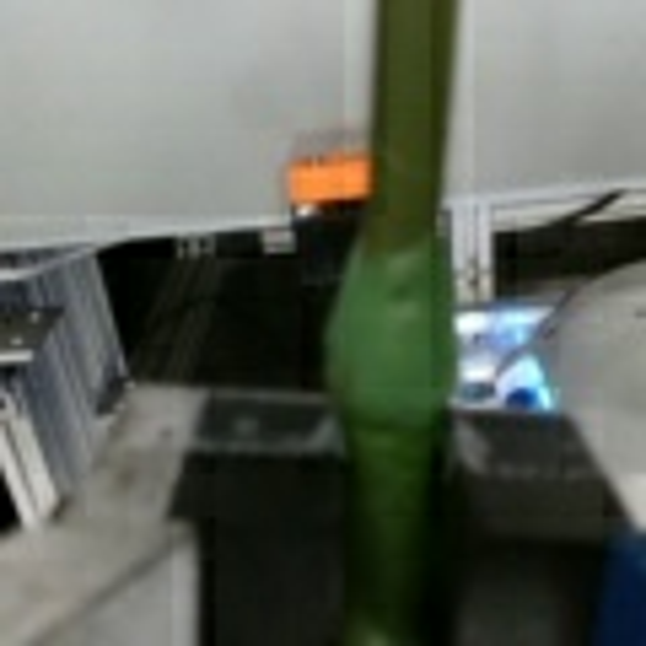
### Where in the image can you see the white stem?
The camera can't see the white stem from here.

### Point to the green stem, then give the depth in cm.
(395, 336), 6.3 cm

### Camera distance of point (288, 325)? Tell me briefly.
129.1 cm or so.

